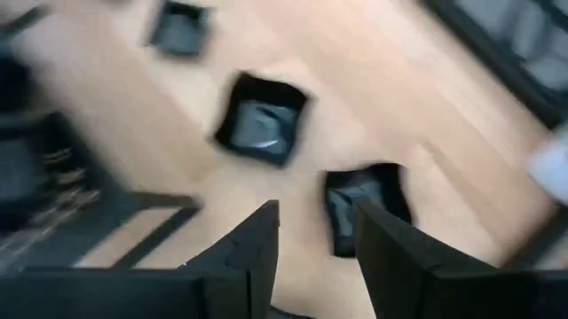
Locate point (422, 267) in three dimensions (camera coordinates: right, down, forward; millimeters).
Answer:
(28, 22, 58)

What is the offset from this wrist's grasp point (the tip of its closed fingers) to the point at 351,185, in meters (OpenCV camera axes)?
(0.062, 0.008, 0.207)

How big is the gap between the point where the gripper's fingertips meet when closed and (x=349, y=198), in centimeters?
21.5

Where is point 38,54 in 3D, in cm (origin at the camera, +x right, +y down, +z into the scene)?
(-28.9, -12.5, 33.3)

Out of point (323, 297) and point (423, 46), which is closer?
point (323, 297)

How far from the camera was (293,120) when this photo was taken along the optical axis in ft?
1.035

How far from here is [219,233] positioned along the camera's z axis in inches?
12.19

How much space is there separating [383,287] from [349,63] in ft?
0.991

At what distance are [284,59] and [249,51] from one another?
42mm

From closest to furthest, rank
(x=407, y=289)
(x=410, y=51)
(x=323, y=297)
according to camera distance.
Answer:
(x=407, y=289) → (x=323, y=297) → (x=410, y=51)

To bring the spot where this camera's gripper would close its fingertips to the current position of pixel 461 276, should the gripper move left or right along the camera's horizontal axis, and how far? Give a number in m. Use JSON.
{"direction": "right", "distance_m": 0.019}

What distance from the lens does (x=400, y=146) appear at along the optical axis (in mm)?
324

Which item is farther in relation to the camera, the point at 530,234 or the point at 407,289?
the point at 530,234

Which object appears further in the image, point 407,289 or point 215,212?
point 215,212

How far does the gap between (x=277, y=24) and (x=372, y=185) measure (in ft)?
0.718

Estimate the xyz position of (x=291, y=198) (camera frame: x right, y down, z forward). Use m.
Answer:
(0.006, 0.041, 0.315)

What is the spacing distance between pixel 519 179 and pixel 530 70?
124 mm

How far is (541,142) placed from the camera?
12.80 inches

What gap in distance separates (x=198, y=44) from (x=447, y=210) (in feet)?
1.108

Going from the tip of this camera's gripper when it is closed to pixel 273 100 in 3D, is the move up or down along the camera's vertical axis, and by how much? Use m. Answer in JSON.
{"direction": "up", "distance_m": 0.085}

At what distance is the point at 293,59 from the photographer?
0.336m

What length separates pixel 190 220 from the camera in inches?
12.26

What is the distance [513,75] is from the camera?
12.84 inches

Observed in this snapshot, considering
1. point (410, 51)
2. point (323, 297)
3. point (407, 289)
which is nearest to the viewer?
point (407, 289)

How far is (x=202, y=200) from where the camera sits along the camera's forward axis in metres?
0.314

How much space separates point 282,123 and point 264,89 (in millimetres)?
41

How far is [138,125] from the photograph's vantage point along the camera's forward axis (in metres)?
0.324
